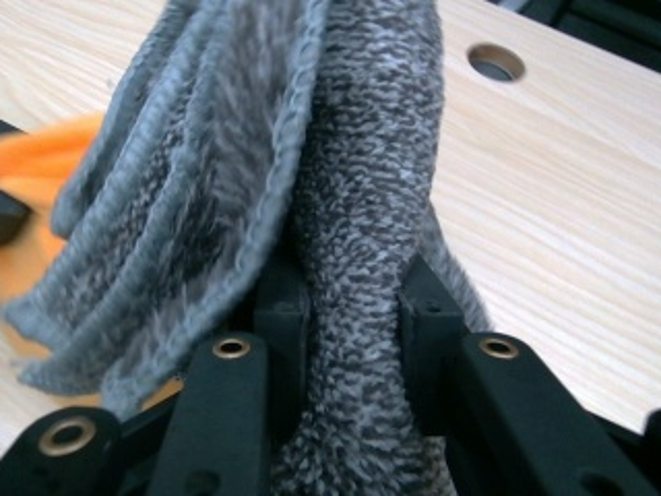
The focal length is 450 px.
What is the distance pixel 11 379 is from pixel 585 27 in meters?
1.501

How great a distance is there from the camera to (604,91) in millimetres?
384

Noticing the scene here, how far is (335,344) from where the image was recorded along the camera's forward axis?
8.1 centimetres

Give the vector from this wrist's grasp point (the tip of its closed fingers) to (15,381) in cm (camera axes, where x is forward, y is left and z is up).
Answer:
(8.5, 14.7, -5.6)

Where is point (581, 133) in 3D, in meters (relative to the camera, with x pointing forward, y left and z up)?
(0.353, -0.190, 0.087)

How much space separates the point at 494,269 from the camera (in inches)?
10.82

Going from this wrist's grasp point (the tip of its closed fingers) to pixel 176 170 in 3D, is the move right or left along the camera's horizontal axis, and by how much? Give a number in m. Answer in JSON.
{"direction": "left", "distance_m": 0.032}

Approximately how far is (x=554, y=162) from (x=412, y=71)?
0.285 meters

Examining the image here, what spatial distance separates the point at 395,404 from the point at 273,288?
29 mm

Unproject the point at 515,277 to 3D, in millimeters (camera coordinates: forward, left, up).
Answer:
(275, -109, -18)

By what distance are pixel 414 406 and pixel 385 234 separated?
1.22 inches

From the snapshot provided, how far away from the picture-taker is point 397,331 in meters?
0.081

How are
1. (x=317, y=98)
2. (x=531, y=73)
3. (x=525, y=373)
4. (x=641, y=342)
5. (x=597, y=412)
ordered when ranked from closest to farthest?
(x=525, y=373), (x=317, y=98), (x=597, y=412), (x=641, y=342), (x=531, y=73)

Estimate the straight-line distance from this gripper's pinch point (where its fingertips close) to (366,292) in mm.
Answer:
31

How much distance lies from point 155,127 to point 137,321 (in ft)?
0.143

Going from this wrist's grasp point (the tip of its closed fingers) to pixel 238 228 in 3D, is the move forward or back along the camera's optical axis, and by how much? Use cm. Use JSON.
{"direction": "back", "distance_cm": 2.4}

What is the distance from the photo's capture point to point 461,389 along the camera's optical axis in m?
0.070

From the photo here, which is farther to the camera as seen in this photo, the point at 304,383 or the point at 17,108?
the point at 17,108

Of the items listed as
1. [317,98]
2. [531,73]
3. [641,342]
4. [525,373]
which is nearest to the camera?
[525,373]

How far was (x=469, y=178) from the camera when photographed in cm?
31.0

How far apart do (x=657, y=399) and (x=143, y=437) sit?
279mm

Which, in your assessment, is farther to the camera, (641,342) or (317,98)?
(641,342)

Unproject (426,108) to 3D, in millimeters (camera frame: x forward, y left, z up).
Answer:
(88, -18, 27)

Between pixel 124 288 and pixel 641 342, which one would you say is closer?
pixel 124 288

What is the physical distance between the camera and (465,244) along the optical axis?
28.1 centimetres

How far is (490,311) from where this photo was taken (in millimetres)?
260

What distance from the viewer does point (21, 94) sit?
0.931 ft
